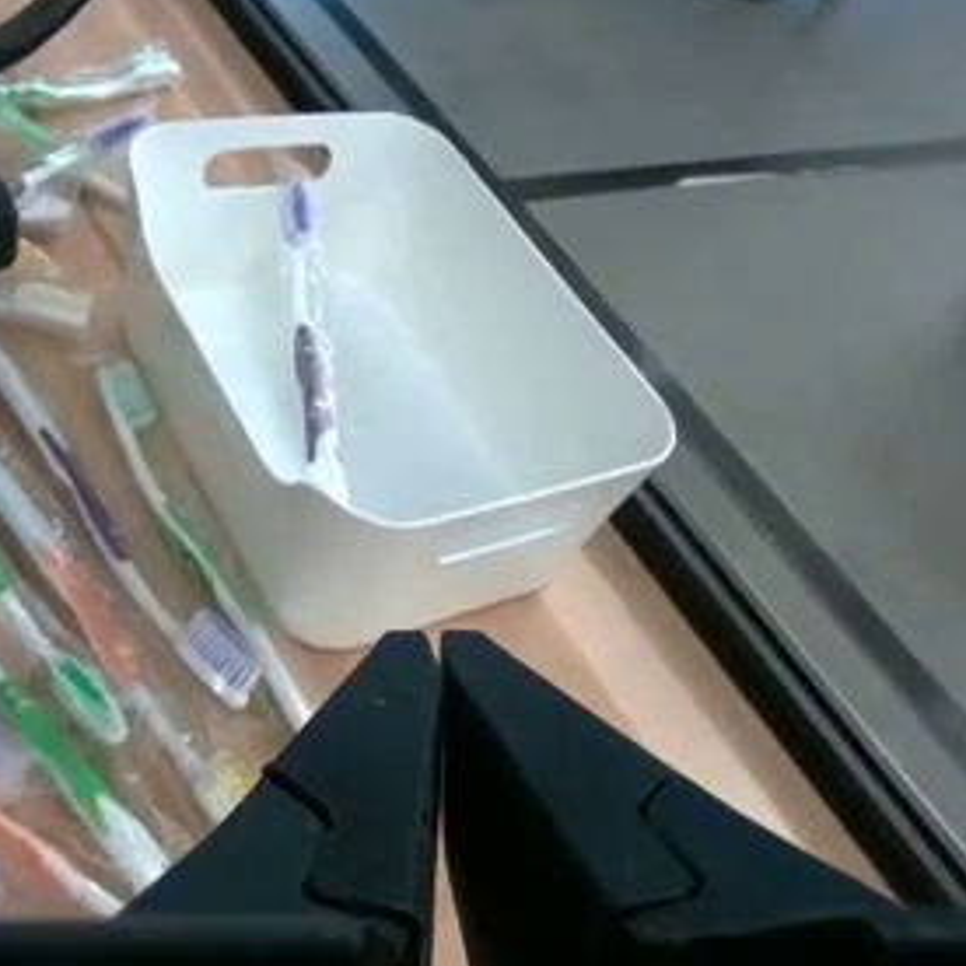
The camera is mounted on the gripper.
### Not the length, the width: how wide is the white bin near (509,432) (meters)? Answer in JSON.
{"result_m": 0.151}

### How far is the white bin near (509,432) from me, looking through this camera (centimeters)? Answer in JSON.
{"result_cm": 44.6}

